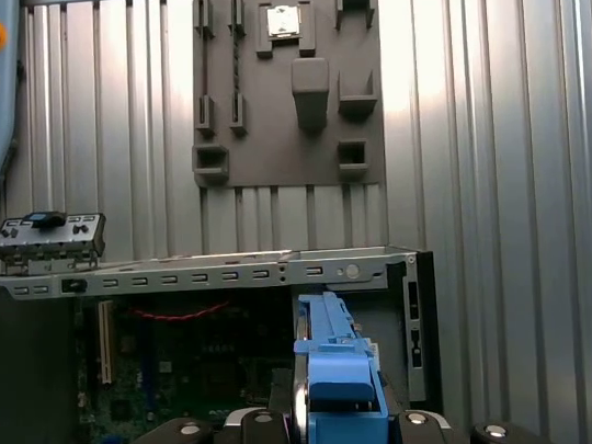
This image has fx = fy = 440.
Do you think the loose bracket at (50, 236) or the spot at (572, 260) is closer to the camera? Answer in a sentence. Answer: When the loose bracket at (50, 236) and the spot at (572, 260) are compared by distance to the camera, the closer is the loose bracket at (50, 236).
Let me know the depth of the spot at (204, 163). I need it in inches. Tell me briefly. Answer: The depth of the spot at (204, 163) is 18.1 in.
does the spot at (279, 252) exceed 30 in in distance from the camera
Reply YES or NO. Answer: NO
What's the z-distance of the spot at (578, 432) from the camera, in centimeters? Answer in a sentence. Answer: The range from the camera to the spot at (578, 432) is 45.5 cm.
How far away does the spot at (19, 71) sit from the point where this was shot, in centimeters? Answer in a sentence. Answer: In camera coordinates, the spot at (19, 71) has a depth of 49.2 cm.
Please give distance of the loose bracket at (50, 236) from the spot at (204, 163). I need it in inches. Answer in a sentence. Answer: The distance of the loose bracket at (50, 236) from the spot at (204, 163) is about 6.5 in.
